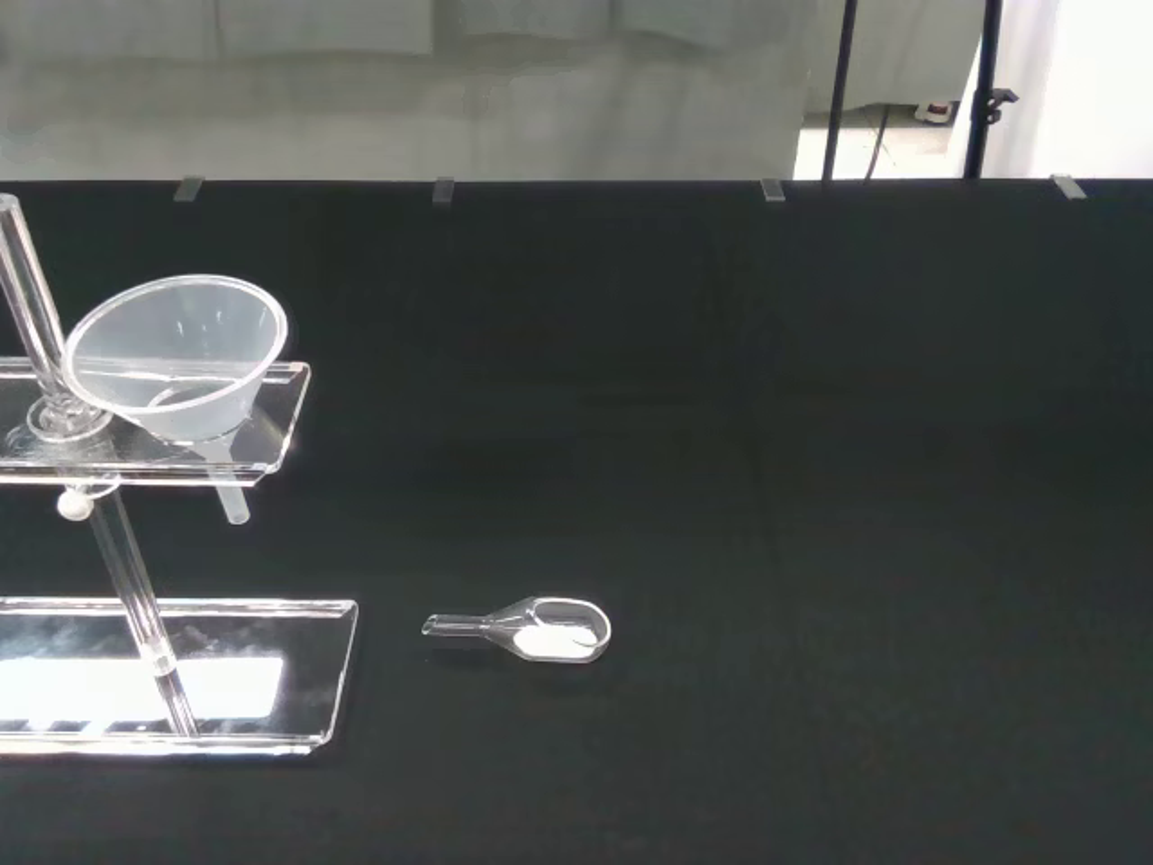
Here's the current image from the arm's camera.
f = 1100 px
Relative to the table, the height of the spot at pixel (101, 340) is 21.8 centimeters.
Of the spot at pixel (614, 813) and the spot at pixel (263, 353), the spot at pixel (263, 353) is higher.
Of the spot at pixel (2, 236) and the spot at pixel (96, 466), the spot at pixel (96, 466) is lower.
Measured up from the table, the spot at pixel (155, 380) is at 19.9 centimeters.
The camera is 49.6 centimeters above the table.
